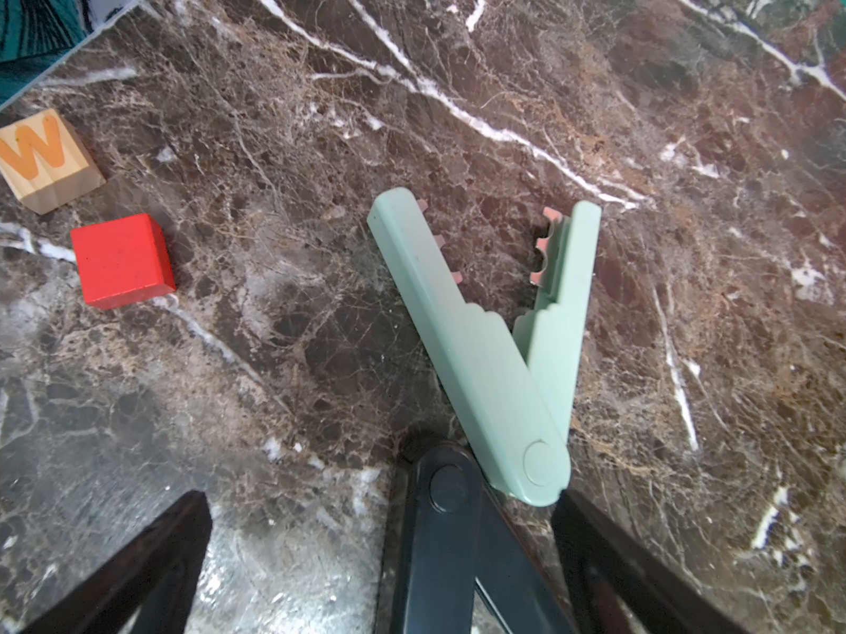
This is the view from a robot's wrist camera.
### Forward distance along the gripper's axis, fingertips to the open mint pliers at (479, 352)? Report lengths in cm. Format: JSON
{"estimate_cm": 6.6}

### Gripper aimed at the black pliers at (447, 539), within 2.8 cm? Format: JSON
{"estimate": false}

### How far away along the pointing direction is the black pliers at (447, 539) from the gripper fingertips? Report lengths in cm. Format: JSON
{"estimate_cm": 2.1}

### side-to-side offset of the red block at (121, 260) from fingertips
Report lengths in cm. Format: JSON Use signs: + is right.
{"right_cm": -10.4}

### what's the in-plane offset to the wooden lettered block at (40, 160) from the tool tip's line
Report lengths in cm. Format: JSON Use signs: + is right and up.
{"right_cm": -14.0, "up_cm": 7.2}

